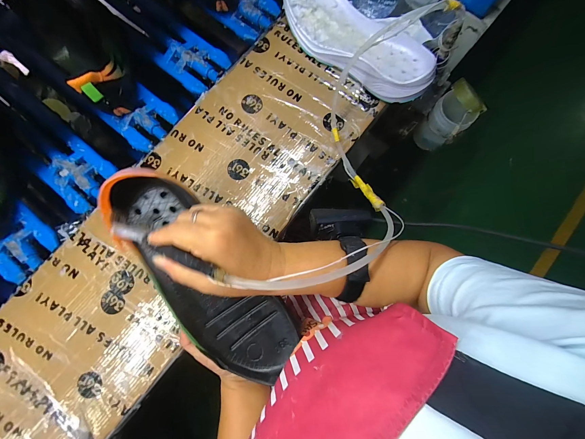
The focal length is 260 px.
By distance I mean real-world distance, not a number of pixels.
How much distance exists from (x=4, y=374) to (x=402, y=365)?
0.51 meters

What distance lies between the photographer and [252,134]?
0.41 meters

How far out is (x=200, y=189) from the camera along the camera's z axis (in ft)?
1.30

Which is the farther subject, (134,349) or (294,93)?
(294,93)

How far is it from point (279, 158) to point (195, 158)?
0.13m

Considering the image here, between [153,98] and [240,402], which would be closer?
[240,402]

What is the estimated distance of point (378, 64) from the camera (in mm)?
407

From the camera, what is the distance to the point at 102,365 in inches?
14.16

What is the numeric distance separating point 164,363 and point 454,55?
749 mm

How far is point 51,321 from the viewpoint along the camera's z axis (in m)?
0.37

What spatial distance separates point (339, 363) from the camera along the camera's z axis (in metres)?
0.22

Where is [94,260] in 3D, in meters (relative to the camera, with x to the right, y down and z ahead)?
(-0.288, 0.060, 0.380)

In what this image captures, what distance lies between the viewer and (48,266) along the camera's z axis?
14.94 inches

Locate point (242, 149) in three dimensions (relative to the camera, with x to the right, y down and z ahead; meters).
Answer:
(-0.078, -0.109, 0.407)

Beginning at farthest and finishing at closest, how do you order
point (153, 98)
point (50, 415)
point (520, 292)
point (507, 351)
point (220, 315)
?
point (153, 98) → point (50, 415) → point (220, 315) → point (520, 292) → point (507, 351)

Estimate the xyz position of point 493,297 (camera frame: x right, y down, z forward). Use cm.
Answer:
(15.5, 6.0, 20.2)

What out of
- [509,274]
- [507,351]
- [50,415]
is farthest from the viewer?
[50,415]

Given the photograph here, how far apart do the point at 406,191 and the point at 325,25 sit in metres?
0.92

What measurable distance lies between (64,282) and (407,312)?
45.0 cm

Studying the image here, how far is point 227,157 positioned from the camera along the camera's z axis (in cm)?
40.4

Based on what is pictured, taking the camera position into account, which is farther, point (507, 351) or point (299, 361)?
point (299, 361)

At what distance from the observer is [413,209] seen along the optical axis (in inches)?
46.45

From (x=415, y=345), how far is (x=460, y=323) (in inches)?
1.64
